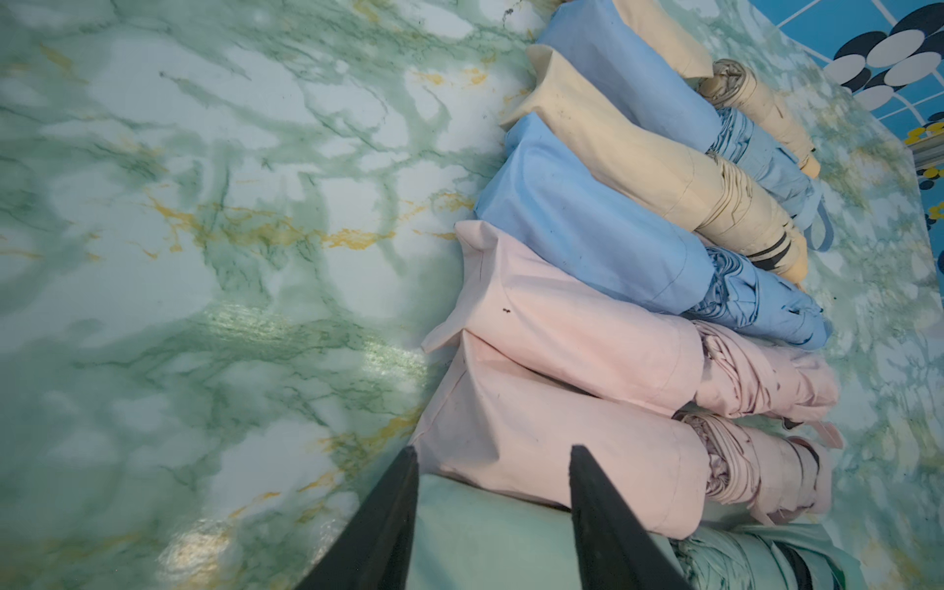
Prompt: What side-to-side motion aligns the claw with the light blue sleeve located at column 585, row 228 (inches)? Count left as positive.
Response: -2.4

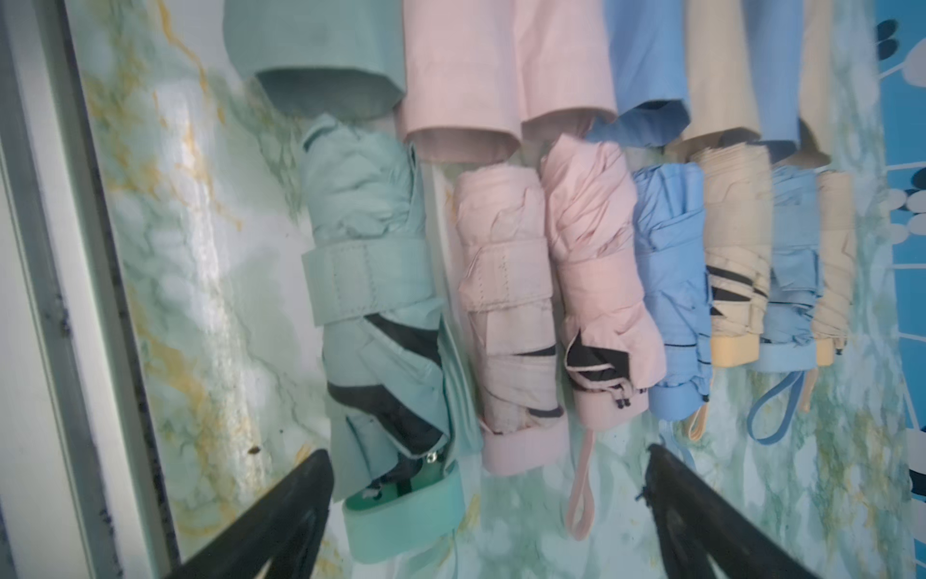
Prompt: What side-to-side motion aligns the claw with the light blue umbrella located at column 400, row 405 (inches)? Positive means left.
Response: 1.3

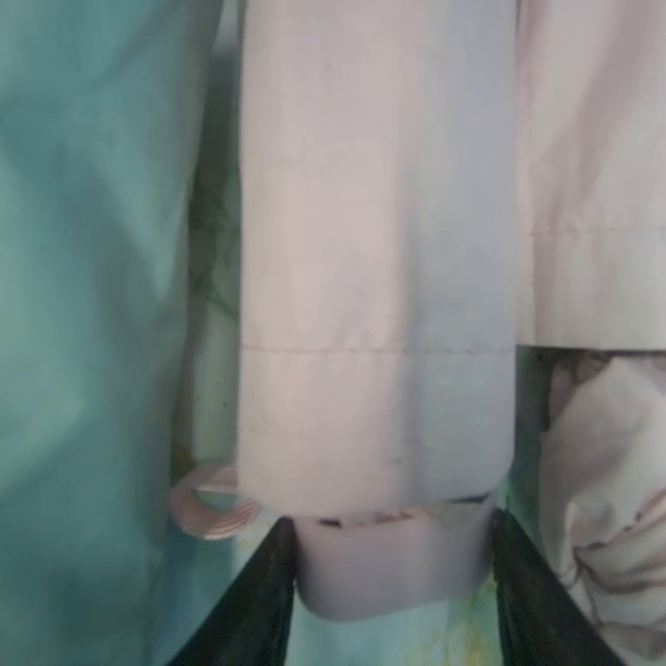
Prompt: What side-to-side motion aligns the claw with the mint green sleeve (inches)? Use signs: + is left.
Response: 2.0

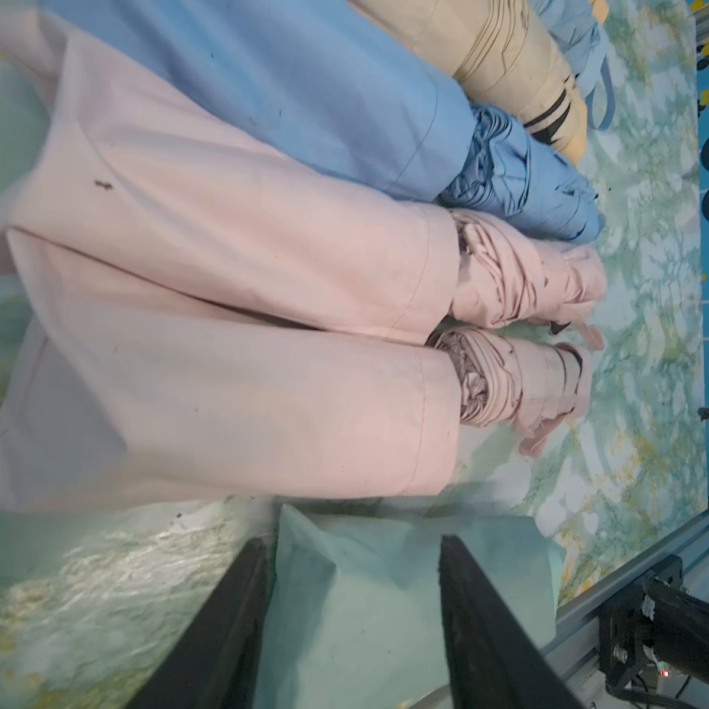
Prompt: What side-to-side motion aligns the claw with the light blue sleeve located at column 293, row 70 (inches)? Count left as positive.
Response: 0.7

